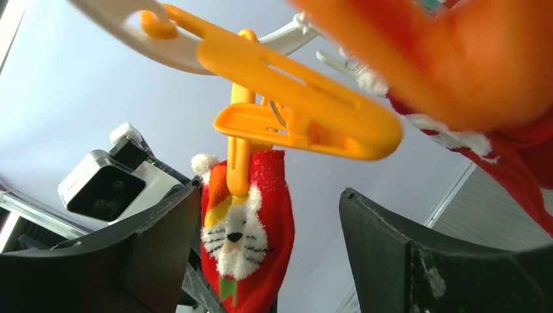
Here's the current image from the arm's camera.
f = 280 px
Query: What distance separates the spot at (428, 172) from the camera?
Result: Around 655 millimeters
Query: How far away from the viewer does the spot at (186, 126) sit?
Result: Around 627 millimeters
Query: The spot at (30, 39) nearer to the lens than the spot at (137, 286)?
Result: No
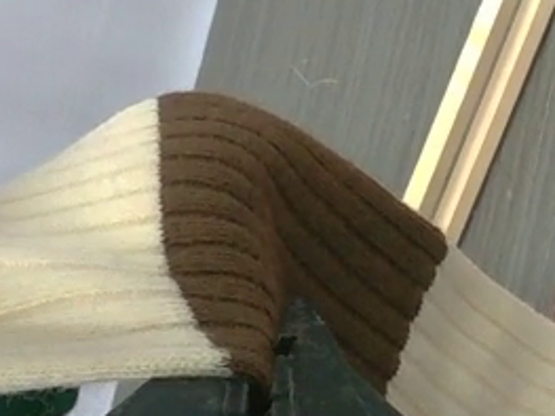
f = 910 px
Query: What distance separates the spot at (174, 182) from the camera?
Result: Around 131 millimeters
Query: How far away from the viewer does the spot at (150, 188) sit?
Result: Around 130 millimeters
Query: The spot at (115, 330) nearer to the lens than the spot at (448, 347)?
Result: Yes
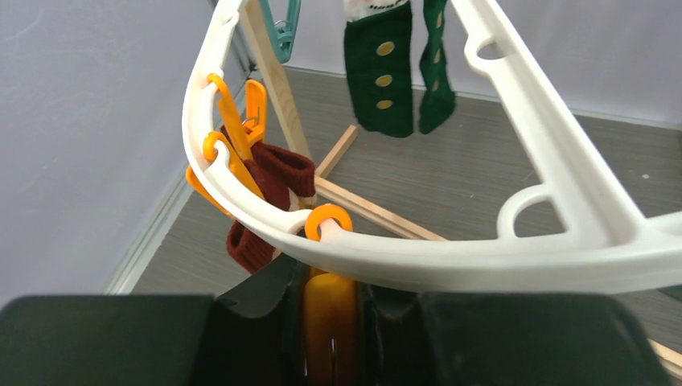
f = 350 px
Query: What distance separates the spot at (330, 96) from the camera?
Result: Around 703 millimeters
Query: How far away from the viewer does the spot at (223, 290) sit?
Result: Around 528 millimeters
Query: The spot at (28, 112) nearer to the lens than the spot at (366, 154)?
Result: Yes
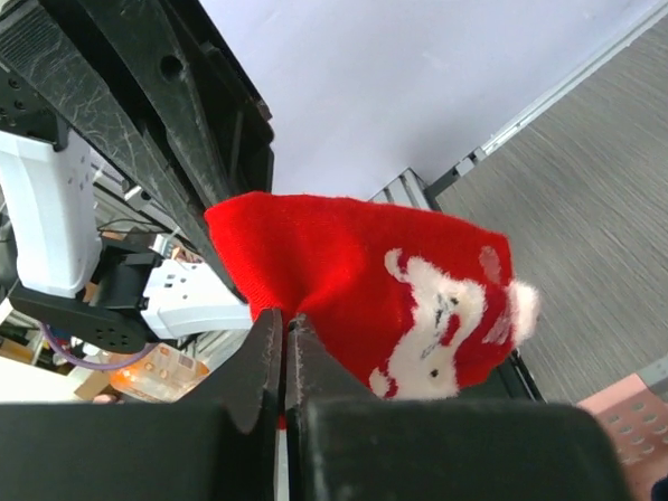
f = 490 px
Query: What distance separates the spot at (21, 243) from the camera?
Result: Around 358 millimeters
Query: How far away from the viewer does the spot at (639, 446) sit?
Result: Around 316 millimeters
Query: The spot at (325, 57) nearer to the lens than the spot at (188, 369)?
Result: Yes
